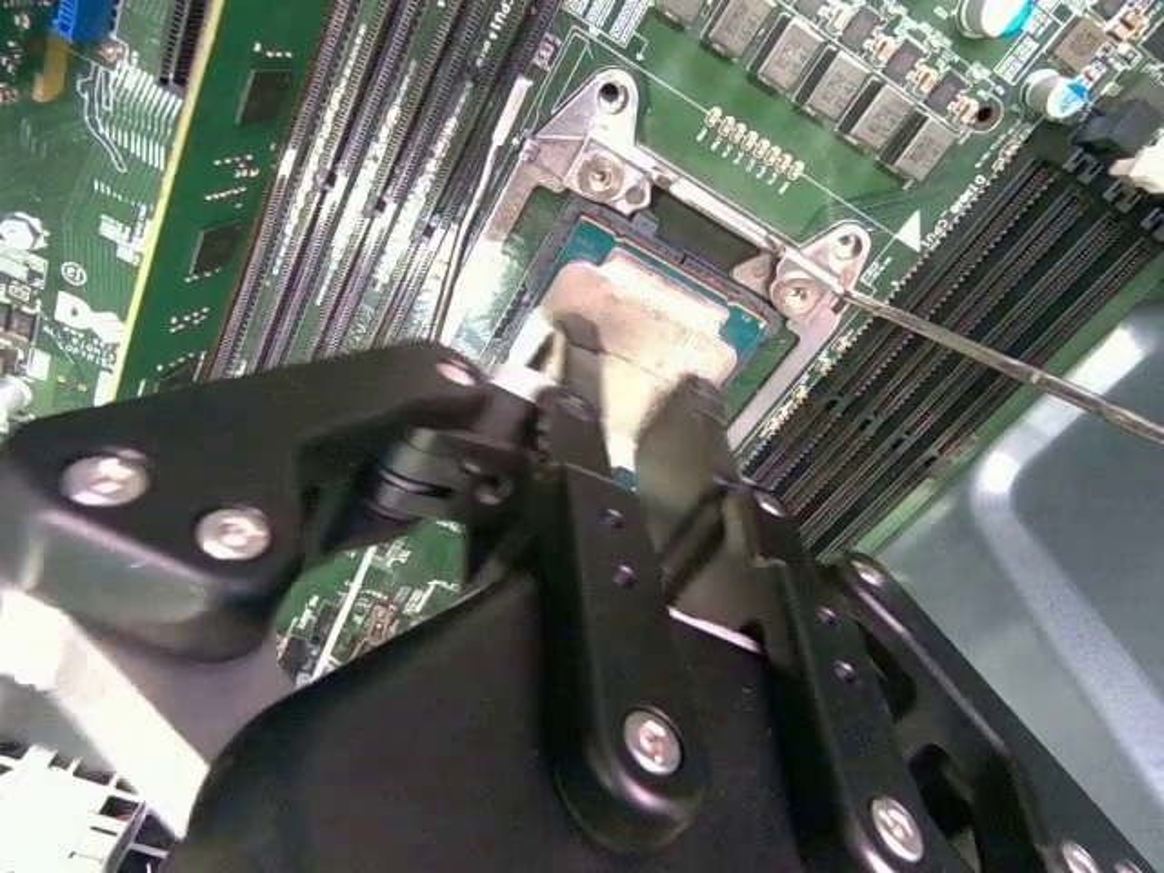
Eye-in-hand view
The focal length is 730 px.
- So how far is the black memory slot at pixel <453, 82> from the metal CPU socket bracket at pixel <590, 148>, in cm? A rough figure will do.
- 3 centimeters
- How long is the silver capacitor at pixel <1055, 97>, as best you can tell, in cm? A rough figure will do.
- 1 centimeter
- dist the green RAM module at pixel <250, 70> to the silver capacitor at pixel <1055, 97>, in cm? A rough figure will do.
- 13 centimeters
